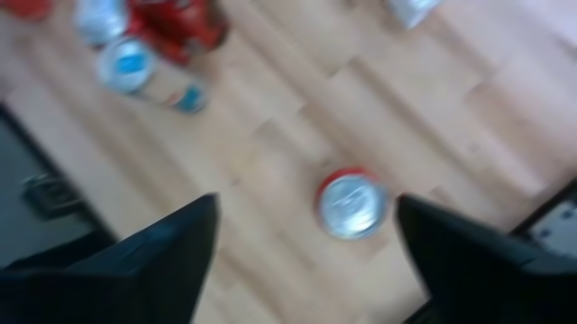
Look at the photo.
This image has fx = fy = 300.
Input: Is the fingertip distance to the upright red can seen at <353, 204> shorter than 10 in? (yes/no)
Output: Yes
